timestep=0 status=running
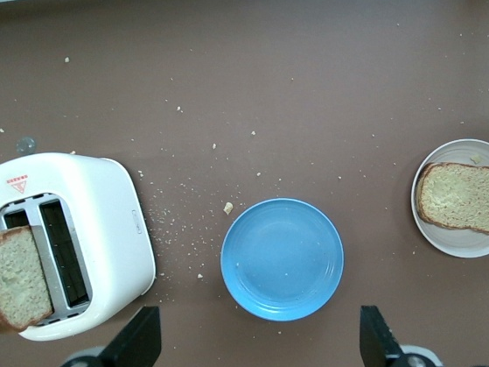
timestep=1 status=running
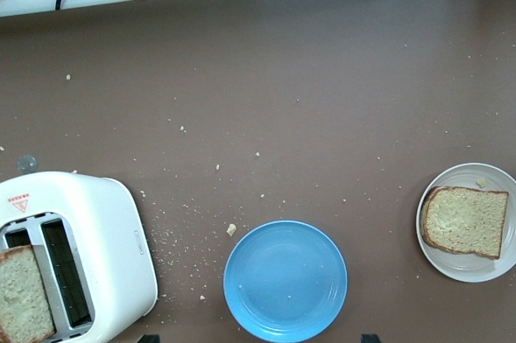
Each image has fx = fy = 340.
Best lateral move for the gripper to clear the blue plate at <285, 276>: left.
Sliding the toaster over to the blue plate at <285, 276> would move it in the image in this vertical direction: down.
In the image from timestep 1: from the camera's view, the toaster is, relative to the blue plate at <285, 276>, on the left.
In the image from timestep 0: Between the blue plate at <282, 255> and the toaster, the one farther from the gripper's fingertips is the blue plate.
